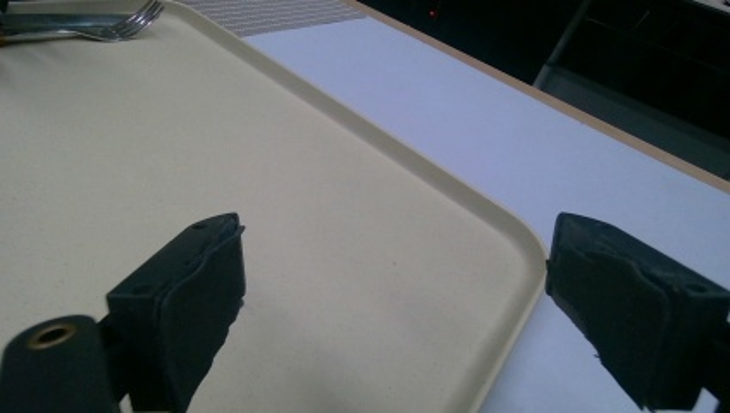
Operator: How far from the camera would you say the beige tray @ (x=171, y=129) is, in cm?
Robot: Close to 21.8 cm.
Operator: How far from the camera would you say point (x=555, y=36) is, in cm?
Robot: Close to 142.9 cm.
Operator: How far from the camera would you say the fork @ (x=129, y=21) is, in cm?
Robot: Close to 29.4 cm.
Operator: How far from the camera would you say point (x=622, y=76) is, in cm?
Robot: Close to 140.0 cm.
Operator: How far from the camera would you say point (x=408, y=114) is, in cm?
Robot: Close to 30.6 cm.
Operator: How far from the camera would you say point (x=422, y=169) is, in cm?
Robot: Close to 23.8 cm.
